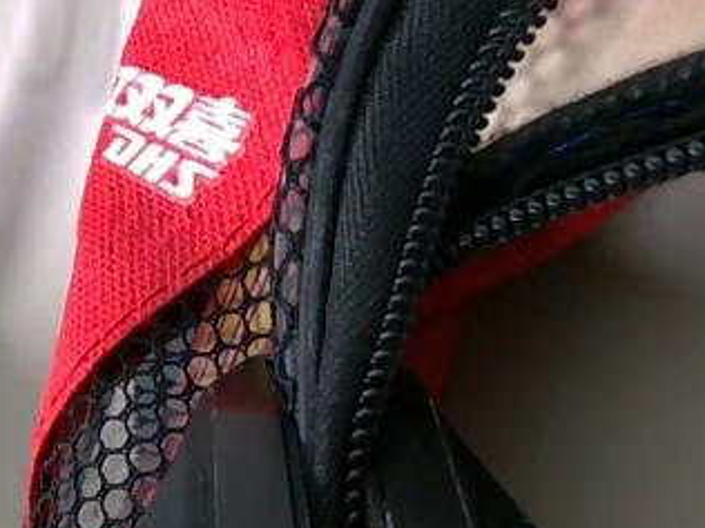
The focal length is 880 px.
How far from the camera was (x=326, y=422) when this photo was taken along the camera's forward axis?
0.072 metres

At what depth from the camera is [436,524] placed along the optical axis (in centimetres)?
6.7

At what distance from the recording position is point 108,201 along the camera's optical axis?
12.7cm

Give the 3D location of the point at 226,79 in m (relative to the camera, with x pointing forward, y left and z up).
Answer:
(0.128, 0.019, 0.027)

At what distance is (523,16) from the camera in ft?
0.245

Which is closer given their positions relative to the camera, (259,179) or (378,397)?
(378,397)

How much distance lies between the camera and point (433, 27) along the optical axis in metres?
0.074

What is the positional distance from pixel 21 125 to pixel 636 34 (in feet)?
0.862

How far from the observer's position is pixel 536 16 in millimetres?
75

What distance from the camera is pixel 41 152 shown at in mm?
297

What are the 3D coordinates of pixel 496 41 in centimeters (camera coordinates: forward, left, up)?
(7.4, -1.1, 1.8)

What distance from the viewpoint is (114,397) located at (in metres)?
0.104

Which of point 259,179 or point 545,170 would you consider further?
point 259,179

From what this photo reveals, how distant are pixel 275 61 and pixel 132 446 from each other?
0.058 meters

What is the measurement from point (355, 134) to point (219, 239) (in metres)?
0.034

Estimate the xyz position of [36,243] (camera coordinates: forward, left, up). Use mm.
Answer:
(284, 106, 7)

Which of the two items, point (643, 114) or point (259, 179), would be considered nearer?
point (643, 114)

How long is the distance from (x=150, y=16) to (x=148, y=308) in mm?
58

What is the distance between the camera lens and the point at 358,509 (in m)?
0.071

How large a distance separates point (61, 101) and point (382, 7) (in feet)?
0.799

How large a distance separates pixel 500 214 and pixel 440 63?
1.5 cm
